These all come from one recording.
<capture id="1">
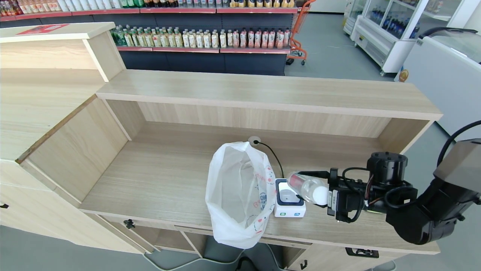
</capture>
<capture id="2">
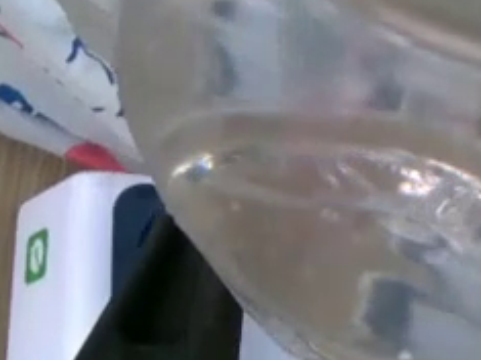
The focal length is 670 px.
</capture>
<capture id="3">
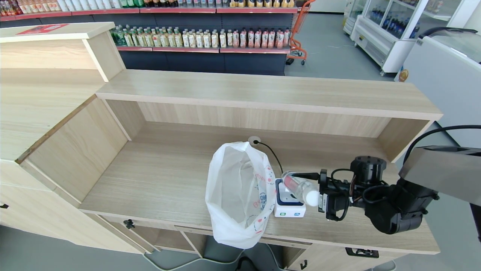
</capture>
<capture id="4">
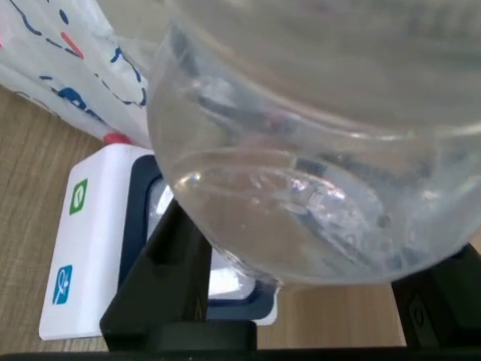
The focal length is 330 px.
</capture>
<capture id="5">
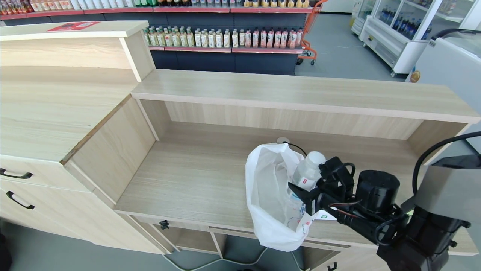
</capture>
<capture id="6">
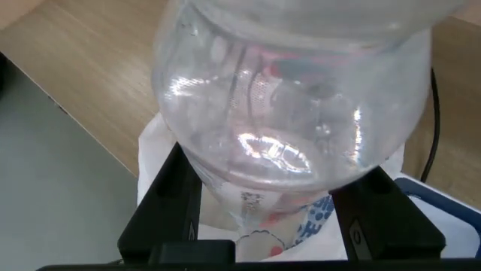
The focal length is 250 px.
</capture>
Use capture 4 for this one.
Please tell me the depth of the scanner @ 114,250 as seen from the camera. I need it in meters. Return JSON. {"estimate_m": 0.170}
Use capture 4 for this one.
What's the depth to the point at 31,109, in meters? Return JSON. {"estimate_m": 0.205}
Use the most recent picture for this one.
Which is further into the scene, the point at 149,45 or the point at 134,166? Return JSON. {"estimate": "point at 149,45"}
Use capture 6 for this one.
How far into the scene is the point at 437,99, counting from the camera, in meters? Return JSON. {"estimate_m": 0.339}
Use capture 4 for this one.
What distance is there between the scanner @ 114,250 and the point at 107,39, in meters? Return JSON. {"estimate_m": 0.101}
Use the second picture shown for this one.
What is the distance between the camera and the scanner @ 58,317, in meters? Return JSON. {"estimate_m": 0.239}
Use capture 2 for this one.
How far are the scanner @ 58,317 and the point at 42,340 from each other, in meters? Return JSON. {"estimate_m": 0.012}
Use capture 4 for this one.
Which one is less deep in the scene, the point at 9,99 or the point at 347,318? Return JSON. {"estimate": "point at 9,99"}
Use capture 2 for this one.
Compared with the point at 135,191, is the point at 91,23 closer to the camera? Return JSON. {"estimate": false}
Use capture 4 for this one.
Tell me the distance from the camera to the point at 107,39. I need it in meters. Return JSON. {"estimate_m": 0.152}
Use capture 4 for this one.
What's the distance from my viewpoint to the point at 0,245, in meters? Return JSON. {"estimate_m": 0.176}
